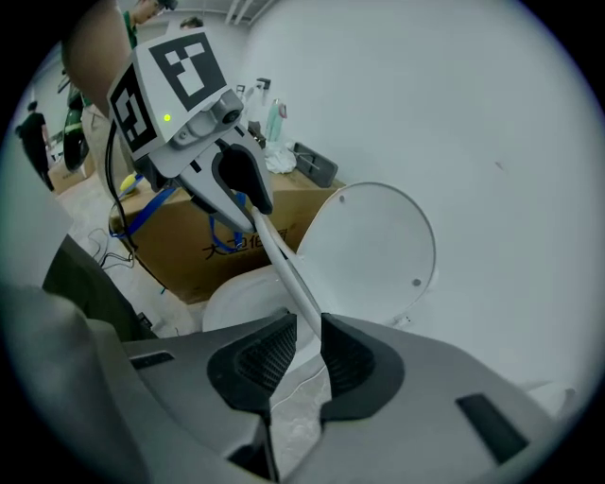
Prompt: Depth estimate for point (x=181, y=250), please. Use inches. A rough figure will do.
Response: Approximately 16 in.

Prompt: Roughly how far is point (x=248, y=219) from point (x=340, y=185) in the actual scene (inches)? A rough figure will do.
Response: Approximately 22 in.

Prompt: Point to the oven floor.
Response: No oven floor in view, so I can't say.

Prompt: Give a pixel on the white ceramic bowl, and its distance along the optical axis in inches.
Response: (x=236, y=294), 19 in

